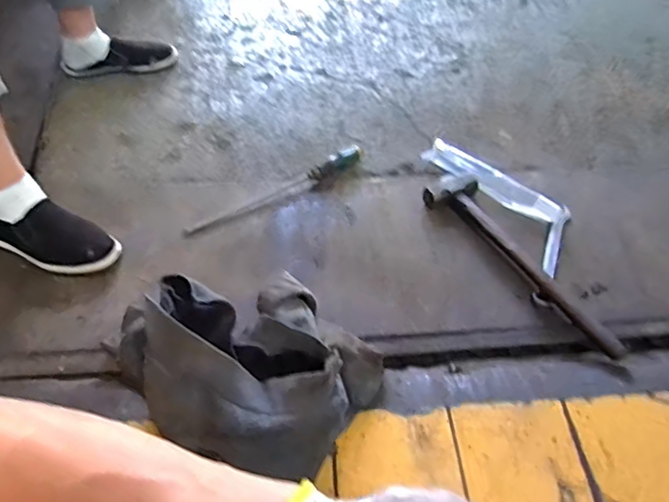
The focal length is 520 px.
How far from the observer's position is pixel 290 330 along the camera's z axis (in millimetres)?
657

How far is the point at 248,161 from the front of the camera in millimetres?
1056

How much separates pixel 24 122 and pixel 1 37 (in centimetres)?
47.7

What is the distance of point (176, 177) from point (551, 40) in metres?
1.023

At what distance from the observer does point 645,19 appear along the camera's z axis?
1.446m

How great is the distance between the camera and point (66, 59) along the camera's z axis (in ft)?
3.931

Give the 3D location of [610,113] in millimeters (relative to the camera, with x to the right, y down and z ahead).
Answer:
(632, -315, 1190)

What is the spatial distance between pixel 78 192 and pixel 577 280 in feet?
3.000

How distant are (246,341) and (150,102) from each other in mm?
736

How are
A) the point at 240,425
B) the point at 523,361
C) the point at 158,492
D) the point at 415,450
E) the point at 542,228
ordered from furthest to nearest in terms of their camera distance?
the point at 542,228 > the point at 523,361 > the point at 415,450 > the point at 240,425 > the point at 158,492

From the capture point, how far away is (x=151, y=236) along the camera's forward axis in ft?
3.003

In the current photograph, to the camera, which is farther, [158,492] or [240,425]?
[240,425]

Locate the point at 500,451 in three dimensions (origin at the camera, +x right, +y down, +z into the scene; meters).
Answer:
(0.209, 0.252, 0.654)

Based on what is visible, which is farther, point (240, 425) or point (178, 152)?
point (178, 152)

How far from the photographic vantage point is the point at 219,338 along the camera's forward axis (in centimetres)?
64.0

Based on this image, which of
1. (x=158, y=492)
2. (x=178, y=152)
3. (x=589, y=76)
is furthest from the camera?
(x=589, y=76)

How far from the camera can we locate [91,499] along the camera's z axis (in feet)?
0.884

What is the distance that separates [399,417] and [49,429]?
48.0cm

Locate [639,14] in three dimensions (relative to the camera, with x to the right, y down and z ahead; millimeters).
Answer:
(858, -667, 1464)

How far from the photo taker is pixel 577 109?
3.900 feet

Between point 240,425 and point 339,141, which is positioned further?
point 339,141

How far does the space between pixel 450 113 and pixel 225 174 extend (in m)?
0.518

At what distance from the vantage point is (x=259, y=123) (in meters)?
1.134
